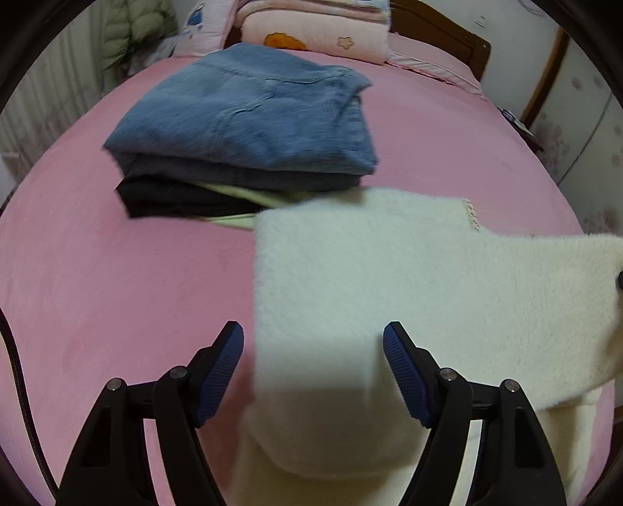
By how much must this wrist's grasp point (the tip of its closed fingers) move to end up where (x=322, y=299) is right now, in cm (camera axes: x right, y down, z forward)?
(0.9, -0.9, 4.3)

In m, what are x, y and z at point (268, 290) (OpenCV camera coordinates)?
(-0.031, 0.020, 0.178)

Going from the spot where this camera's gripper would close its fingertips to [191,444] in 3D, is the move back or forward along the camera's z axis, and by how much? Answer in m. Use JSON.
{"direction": "back", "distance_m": 0.088}

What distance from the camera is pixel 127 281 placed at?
175 mm

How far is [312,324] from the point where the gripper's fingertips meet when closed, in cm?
3.5

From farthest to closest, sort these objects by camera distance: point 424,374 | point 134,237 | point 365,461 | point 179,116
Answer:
point 134,237 > point 179,116 > point 365,461 > point 424,374

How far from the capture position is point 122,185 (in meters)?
0.18

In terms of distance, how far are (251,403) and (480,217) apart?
0.30 meters

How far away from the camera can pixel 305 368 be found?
0.15 meters

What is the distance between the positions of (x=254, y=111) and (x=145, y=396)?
0.683 ft

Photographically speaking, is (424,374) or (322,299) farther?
(322,299)

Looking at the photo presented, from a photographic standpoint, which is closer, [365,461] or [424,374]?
[424,374]

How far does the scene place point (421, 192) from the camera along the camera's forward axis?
234 mm

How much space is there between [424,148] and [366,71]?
54.7cm

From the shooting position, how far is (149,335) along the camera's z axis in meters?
0.16

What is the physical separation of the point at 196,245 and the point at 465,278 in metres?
0.25

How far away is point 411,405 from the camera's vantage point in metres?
0.07

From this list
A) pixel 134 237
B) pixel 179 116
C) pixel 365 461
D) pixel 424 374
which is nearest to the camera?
pixel 424 374

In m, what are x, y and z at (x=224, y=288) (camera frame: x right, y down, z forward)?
(-0.069, 0.019, 0.185)

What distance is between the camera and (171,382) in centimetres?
6.7

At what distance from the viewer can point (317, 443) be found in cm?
12.4

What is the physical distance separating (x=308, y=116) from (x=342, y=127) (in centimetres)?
3.0

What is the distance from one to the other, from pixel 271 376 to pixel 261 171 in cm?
15.9

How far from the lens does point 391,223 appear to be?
208 millimetres

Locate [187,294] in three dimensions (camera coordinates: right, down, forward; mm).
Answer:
(-100, 24, 178)

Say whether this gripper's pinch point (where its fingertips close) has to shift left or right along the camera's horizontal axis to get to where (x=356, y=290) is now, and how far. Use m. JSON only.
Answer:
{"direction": "right", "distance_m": 0.035}

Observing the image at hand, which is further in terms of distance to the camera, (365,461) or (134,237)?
(134,237)
